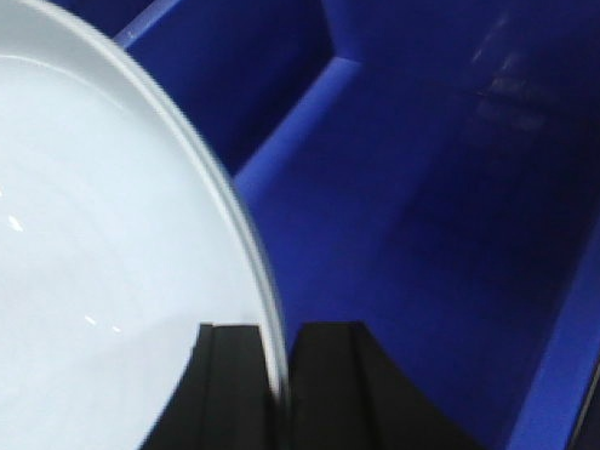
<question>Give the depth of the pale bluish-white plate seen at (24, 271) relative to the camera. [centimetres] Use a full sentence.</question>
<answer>Relative to the camera, the pale bluish-white plate seen at (24, 271) sits at a depth of 14.5 centimetres.</answer>
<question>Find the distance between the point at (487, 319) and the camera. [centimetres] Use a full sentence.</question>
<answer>The image puts the point at (487, 319) at a depth of 43.1 centimetres.</answer>
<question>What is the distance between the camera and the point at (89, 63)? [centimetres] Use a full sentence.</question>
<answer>The distance between the lens and the point at (89, 63) is 12.3 centimetres.</answer>
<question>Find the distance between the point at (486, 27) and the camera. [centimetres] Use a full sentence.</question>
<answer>From the lens, the point at (486, 27) is about 52.8 centimetres away.</answer>
